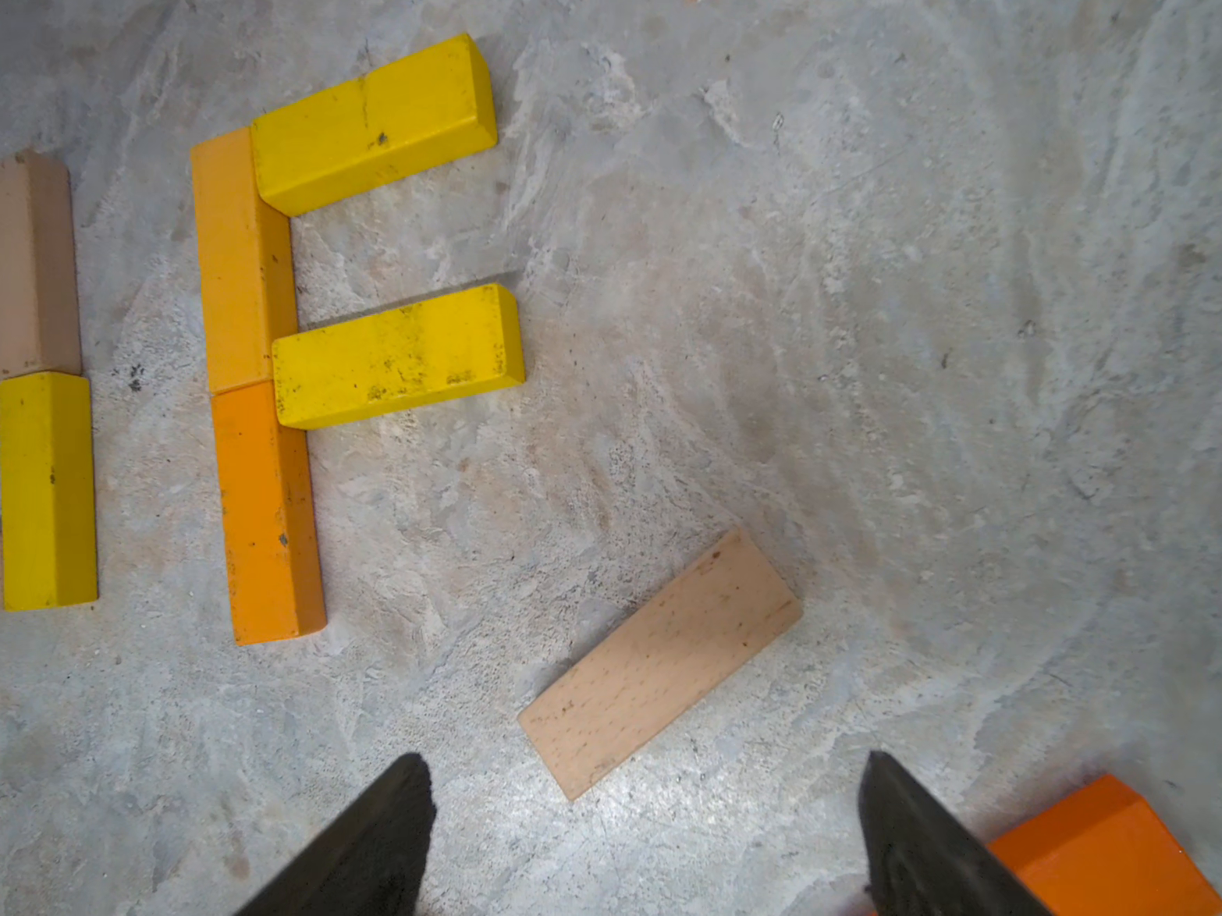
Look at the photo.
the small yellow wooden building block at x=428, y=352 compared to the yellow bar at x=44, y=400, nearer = the small yellow wooden building block
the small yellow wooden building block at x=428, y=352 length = 9.3 cm
